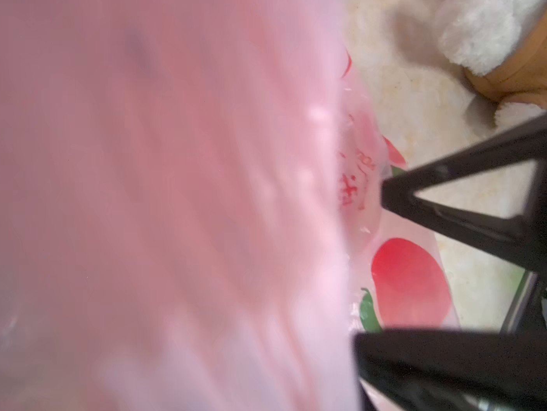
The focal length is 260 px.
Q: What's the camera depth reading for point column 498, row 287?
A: 28.8 cm
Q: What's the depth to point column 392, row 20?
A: 33.8 cm
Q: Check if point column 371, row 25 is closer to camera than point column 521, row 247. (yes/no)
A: No
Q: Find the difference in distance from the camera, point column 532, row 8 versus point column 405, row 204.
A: 15.6 cm
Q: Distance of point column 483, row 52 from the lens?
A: 28.5 cm
